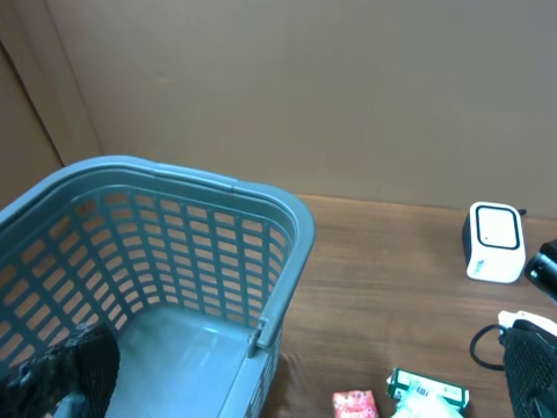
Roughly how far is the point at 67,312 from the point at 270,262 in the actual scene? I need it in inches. 11.1 in
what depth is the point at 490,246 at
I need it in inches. 24.0 in
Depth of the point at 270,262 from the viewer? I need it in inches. 18.6 in
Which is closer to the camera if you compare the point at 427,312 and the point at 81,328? The point at 81,328
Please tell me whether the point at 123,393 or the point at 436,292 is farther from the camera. The point at 436,292
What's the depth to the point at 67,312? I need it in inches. 20.6 in
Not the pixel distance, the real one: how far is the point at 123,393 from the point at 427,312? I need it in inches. 18.5 in
